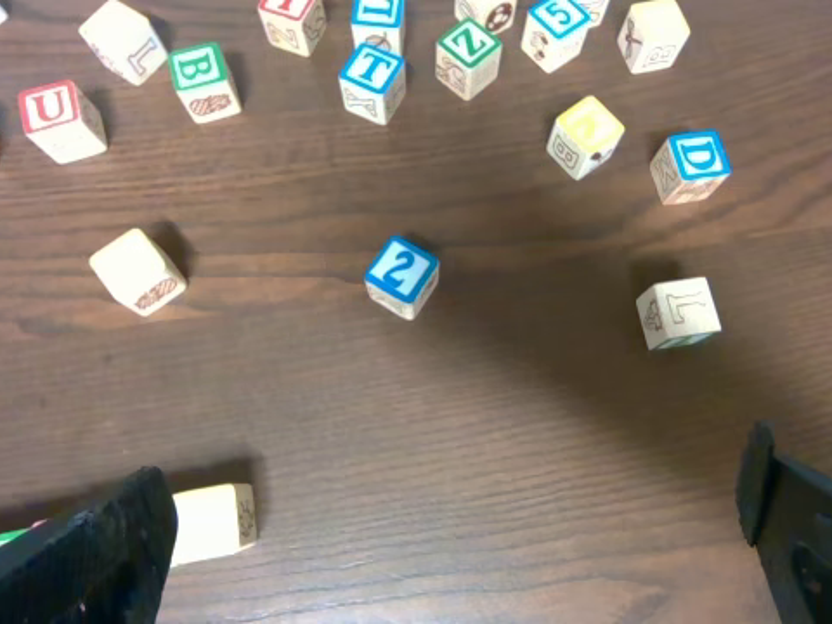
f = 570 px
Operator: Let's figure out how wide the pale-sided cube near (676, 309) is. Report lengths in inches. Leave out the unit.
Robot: 1.5
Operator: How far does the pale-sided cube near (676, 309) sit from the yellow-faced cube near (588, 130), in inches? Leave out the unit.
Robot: 4.5
